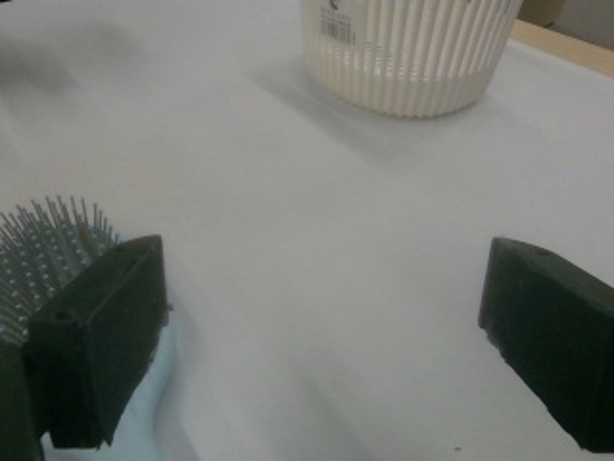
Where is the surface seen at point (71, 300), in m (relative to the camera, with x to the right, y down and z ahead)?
(-0.039, 0.012, 0.067)

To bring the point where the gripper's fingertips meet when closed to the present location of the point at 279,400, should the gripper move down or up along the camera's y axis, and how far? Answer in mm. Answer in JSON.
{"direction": "down", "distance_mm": 61}

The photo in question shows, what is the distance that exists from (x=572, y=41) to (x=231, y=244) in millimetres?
421

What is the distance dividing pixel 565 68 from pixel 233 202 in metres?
0.30

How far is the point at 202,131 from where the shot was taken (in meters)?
0.29

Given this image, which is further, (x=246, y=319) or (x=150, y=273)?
(x=246, y=319)

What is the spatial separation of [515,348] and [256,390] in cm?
10.8

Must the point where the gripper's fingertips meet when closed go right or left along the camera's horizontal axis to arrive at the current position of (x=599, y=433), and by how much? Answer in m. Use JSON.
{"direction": "right", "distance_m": 0.046}

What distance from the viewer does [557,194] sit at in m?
0.25

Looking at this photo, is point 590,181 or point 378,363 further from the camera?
point 590,181

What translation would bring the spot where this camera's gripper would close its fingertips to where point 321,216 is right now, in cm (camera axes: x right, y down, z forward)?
(0.5, -1.4, 12.2)

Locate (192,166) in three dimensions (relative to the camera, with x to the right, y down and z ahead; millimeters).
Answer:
(-74, -41, 265)

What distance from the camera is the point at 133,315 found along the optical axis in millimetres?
77

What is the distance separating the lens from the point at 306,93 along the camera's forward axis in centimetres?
32.5

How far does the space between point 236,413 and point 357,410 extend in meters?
0.05

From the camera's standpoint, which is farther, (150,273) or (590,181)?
(590,181)

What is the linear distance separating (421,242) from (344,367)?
0.08 metres

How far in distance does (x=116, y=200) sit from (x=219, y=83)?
14.5 centimetres

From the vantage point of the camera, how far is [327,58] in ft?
0.99

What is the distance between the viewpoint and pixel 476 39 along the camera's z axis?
25.9 cm

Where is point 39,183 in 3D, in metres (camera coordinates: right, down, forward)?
(-0.170, -0.030, 0.254)

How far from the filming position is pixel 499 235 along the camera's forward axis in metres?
0.23

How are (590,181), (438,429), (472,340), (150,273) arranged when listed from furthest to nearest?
(590,181), (472,340), (438,429), (150,273)

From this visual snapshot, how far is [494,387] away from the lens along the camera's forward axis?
0.557 ft

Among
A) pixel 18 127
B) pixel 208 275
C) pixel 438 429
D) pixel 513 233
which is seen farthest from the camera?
pixel 18 127

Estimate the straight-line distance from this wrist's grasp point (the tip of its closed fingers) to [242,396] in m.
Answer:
0.09

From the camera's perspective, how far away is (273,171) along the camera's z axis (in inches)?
10.26
